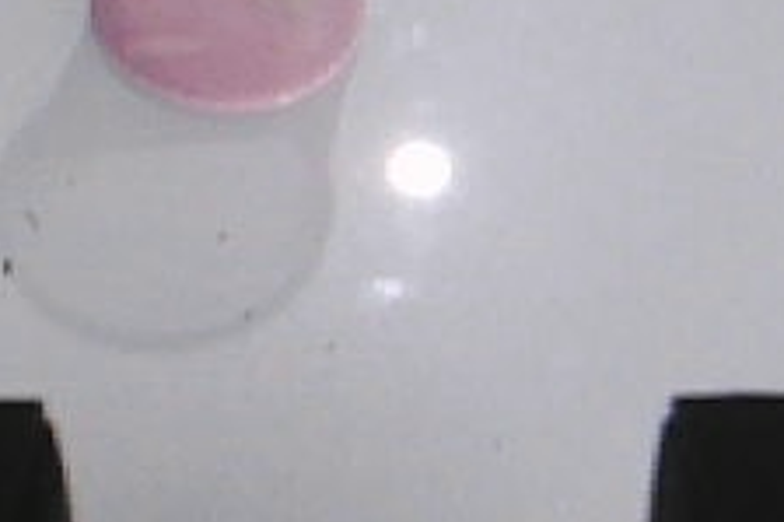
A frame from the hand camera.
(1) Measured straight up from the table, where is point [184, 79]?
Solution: It's 15 mm up.
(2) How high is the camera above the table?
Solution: It's 404 mm up.
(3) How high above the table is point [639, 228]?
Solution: It's 0 mm up.
